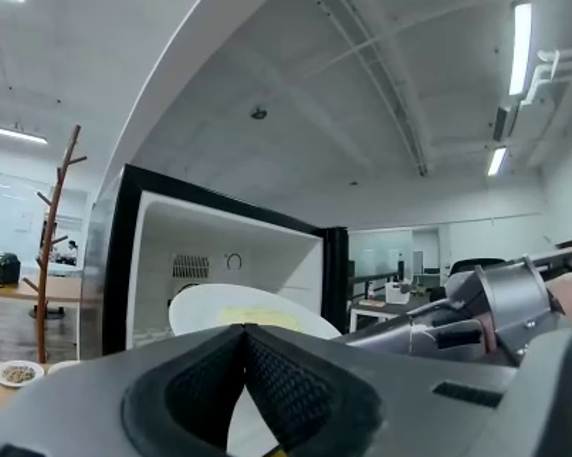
- Report the depth value at the spot at pixel column 301, row 146. (Unit: meters) Answer in JSON.
- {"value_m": 3.81}
- Report the depth value at the spot at pixel column 389, row 179. (Unit: meters) Answer in JSON.
- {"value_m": 5.14}
- Report the depth value at the spot at pixel column 284, row 396. (Unit: meters) Answer in JSON.
- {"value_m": 0.08}
- Report the depth value at the spot at pixel column 273, row 347. (Unit: meters) Answer in JSON.
- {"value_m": 0.09}
- Report the depth value at the spot at pixel column 148, row 180. (Unit: meters) Answer in JSON.
- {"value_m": 0.17}
- Report the depth value at the spot at pixel column 372, row 188. (Unit: meters) Answer in JSON.
- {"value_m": 5.22}
- need distance the spot at pixel column 273, row 347 to the spot at pixel column 301, row 146
(Unit: meters) Answer in JSON.
- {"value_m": 4.04}
- So how far away from us is the spot at pixel column 261, row 171 in this picture? (Unit: meters) Answer in JSON.
- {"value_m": 4.53}
